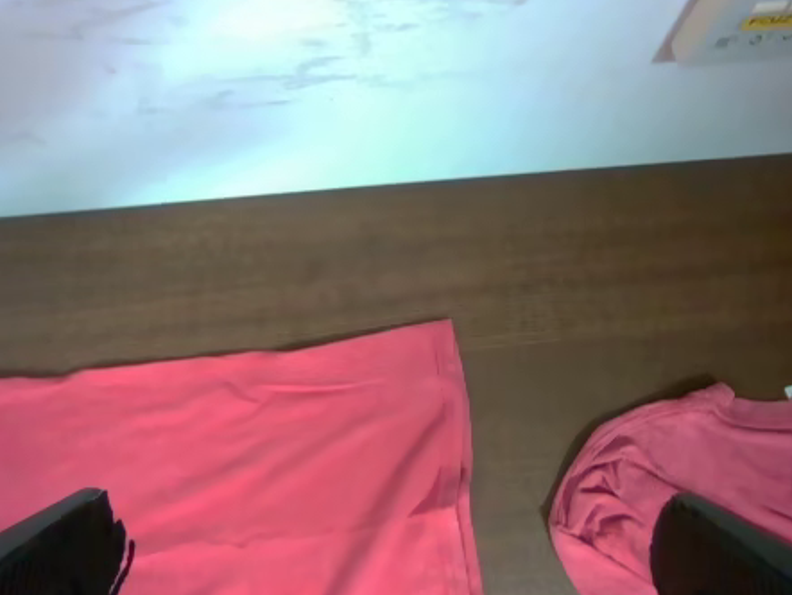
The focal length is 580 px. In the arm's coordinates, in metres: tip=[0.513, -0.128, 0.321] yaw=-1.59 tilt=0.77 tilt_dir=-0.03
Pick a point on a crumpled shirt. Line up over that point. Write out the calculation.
Crumpled shirt: at (749, 456)
Where the gripper would land: (380, 517)
Gap right in the image ≈ 0.264 m
Gap up in the image ≈ 0.043 m
Image right, in the arm's axes = (cos(yaw), sin(yaw)) = (cos(-1.59), sin(-1.59)) = (-0.019, -1.000)
Image up, in the arm's axes = (-sin(yaw), cos(yaw)) = (1.000, -0.019)
Move = gap right × image right + gap up × image up = 0.264 × (-0.019, -1.000) + 0.043 × (1.000, -0.019) = (0.038, -0.265) m
New position = tip + move = (0.513, -0.128) + (0.038, -0.265) = (0.551, -0.393) m
Distance to move = √(0.038² + (-0.265)²) = 0.268 m
Already lined up (within 0.02 m)? 0.268 ≥ 0.02, so no
